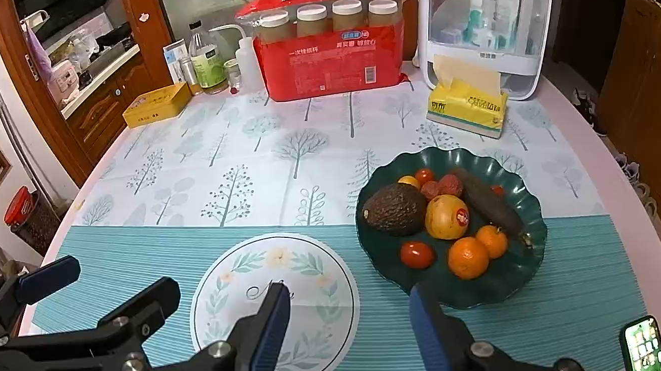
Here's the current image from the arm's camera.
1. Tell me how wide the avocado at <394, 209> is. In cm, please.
7.2 cm.
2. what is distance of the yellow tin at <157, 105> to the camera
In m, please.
0.610 m.
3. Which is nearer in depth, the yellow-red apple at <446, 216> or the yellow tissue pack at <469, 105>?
The yellow-red apple.
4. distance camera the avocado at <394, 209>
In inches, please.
12.8 in.
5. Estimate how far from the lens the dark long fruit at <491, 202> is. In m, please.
0.322 m.
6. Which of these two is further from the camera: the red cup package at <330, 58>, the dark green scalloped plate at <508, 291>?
The red cup package.
